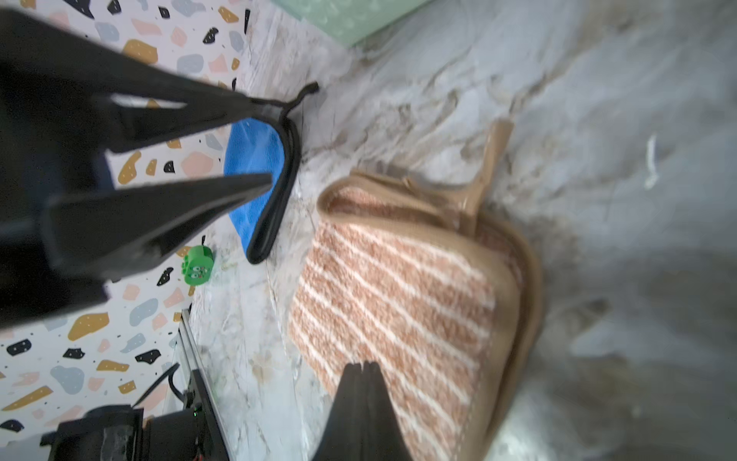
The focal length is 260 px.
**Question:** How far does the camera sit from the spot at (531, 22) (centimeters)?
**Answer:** Roughly 12.2 centimeters.

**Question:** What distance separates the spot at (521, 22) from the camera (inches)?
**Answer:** Roughly 4.9 inches.

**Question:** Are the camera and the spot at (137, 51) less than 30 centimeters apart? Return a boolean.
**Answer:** False

